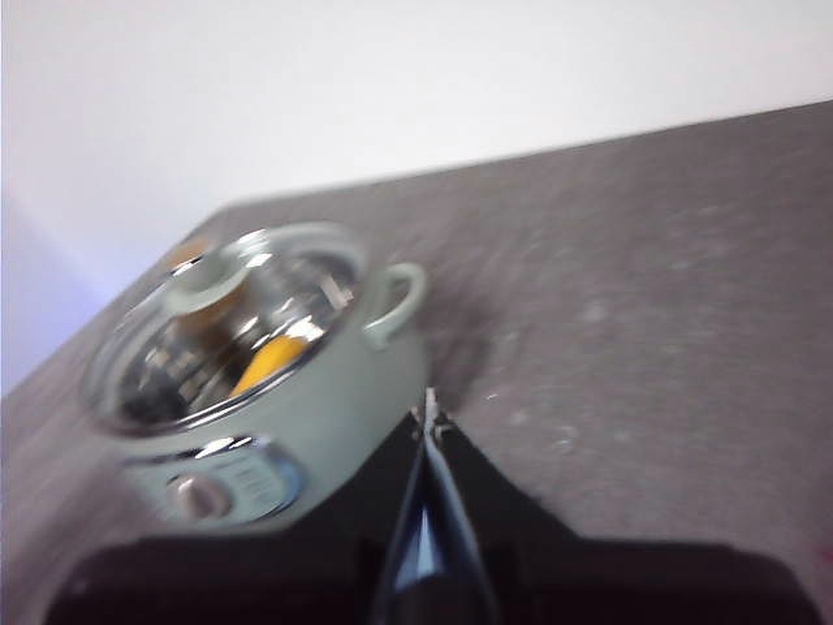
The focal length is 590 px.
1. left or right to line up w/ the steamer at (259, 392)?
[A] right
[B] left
B
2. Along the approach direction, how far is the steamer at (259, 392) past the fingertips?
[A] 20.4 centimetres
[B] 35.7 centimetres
A
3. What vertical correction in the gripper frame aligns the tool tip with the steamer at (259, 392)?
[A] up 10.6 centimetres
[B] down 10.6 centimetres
B
